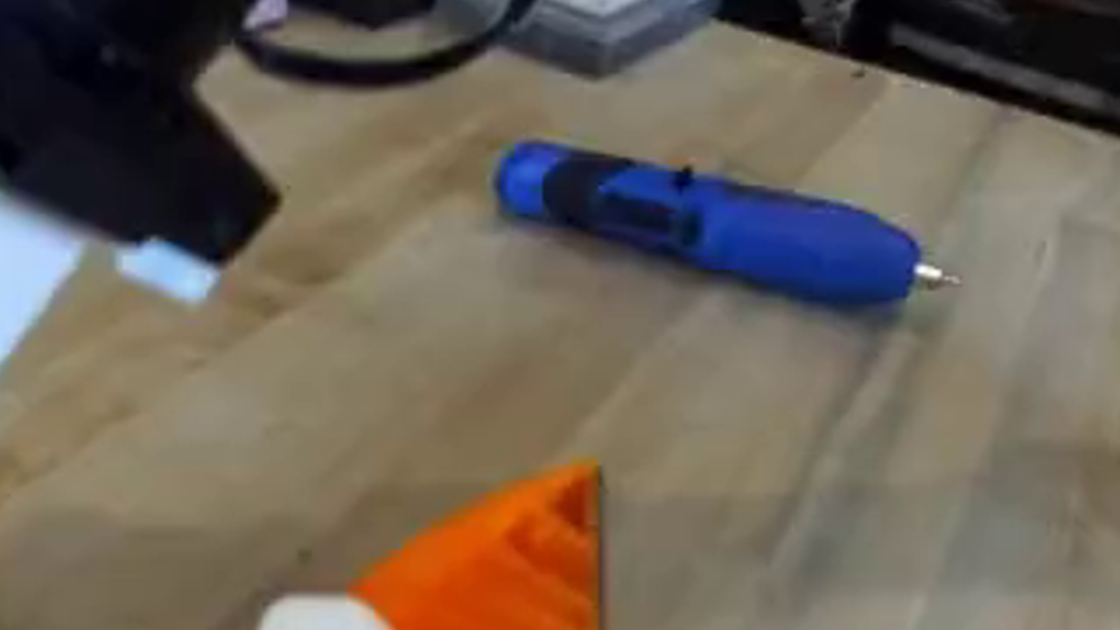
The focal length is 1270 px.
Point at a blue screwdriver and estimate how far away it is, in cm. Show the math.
Pixel: (813, 246)
Edge pixels: (498, 170), (953, 284)
Apparent span = √((953 − 498)² + (284 − 170)²) = 469 px
Real span ≈ 23.0 cm
Distance = focal length × real span ÷ apparent span = 1270 × 23.0 ÷ 469 = 62.3 cm
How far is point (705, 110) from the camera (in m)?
0.797
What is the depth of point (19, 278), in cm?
21.7
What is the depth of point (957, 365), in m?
0.578
